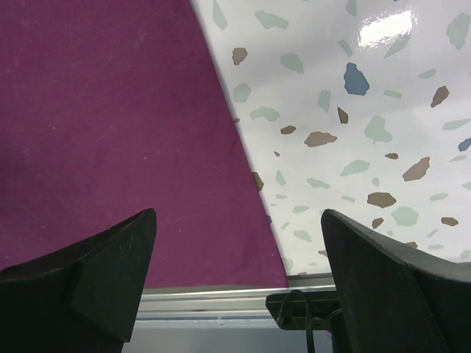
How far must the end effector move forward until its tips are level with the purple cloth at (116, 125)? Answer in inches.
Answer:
Along the tool axis, the purple cloth at (116, 125) sits beyond the tool tip by 4 in.
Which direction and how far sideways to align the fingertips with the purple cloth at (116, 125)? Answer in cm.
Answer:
Measured sideways from the fingers, the position of the purple cloth at (116, 125) is 9 cm to the left.
